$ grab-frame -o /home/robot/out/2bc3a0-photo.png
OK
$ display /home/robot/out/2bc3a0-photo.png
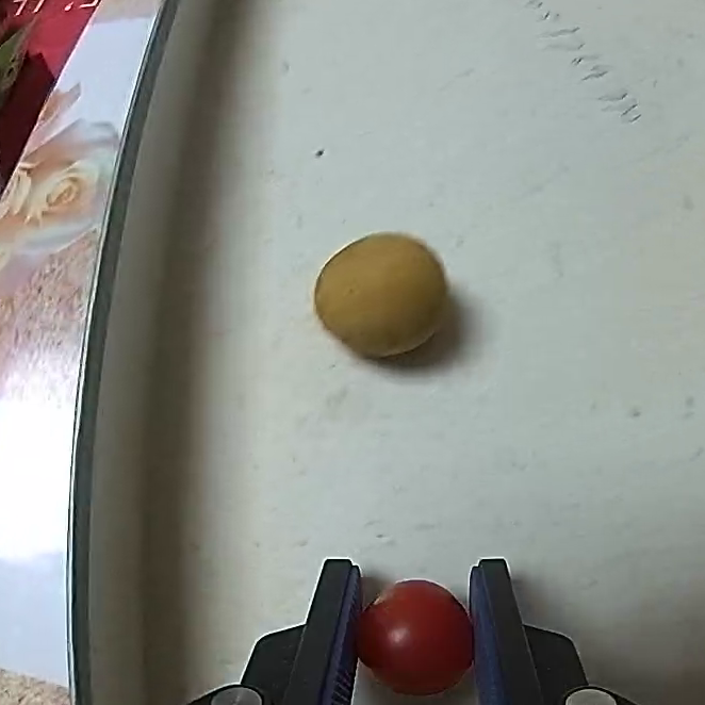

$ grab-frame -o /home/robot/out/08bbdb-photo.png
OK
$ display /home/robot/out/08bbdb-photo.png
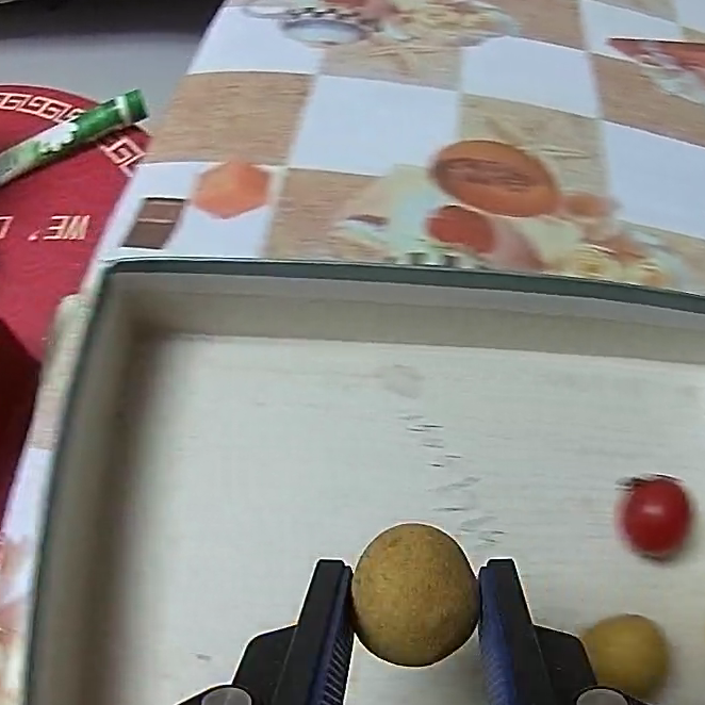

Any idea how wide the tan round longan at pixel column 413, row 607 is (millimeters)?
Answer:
21 mm
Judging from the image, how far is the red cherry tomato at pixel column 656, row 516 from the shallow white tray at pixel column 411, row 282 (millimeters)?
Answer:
97 mm
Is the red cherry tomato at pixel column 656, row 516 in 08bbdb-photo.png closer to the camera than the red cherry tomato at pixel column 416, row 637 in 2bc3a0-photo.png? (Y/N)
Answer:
N
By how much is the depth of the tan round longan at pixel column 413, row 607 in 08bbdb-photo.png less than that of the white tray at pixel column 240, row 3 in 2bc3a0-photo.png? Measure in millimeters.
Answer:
62 mm
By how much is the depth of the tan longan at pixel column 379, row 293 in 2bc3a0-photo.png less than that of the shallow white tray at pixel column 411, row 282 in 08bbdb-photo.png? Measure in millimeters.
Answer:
65 mm
